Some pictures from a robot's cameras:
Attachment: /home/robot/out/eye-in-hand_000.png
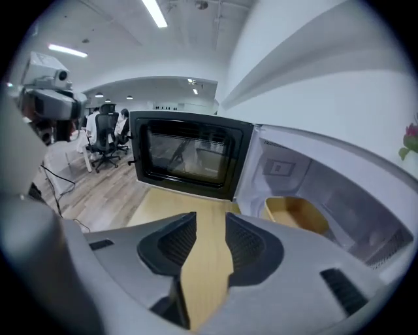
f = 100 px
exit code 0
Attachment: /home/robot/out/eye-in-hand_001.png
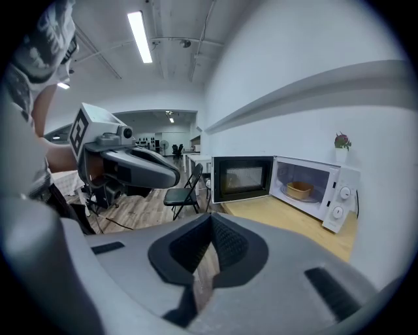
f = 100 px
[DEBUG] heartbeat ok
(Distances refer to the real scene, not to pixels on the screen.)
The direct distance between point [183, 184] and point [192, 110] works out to 2221 mm.
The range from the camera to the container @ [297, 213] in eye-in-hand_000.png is 210 mm.
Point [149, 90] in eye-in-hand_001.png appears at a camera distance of 2303 mm.
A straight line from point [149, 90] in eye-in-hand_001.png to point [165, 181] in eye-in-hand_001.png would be 3635 mm long.
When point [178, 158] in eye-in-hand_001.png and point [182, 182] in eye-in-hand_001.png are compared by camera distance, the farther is point [178, 158] in eye-in-hand_001.png.
